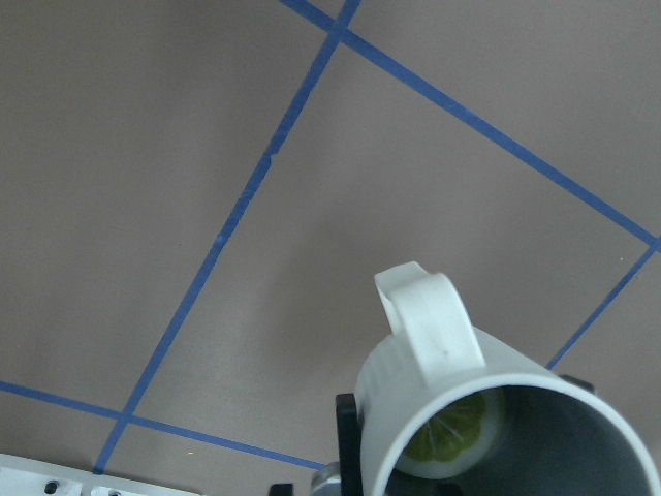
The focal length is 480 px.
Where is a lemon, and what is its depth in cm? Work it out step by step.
Pixel: (460, 434)
Edges: (408, 473), (503, 402)
Apparent size = √((503 - 408)² + (473 - 402)²) = 119 px
Real size ≈ 5.4 cm
Depth = focal length · real size / apparent size = 480 · 5.4 / 119 = 21.8 cm
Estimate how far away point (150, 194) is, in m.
0.372
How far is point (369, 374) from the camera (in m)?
0.202
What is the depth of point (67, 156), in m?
0.349
